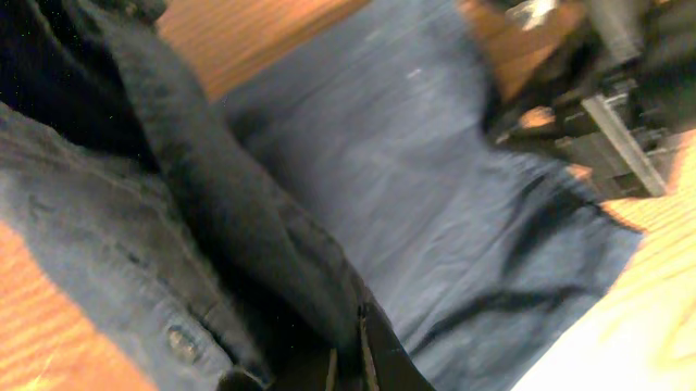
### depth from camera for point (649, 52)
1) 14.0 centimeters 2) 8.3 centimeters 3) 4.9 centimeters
1) 14.0 centimeters

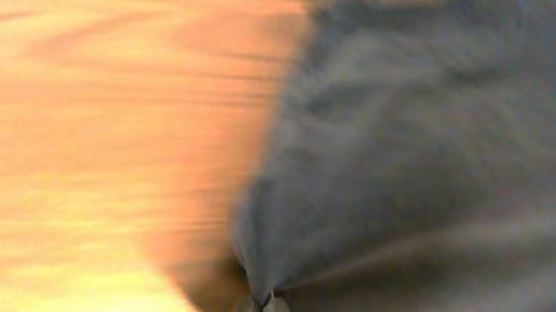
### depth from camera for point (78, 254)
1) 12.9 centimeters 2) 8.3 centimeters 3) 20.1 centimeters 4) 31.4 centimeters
4) 31.4 centimeters

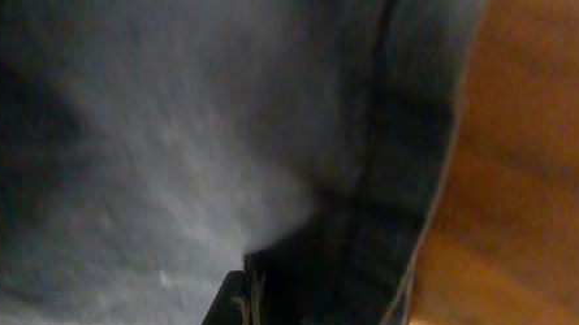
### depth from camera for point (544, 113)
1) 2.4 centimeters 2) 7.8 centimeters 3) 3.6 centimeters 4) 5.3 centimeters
2) 7.8 centimeters

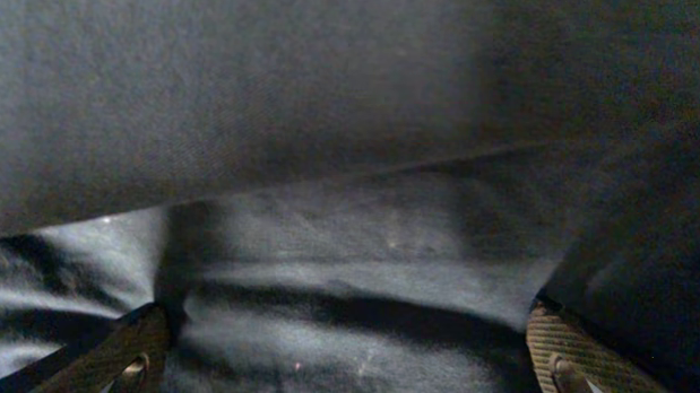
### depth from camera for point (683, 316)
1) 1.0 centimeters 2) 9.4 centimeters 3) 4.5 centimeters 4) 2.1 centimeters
2) 9.4 centimeters

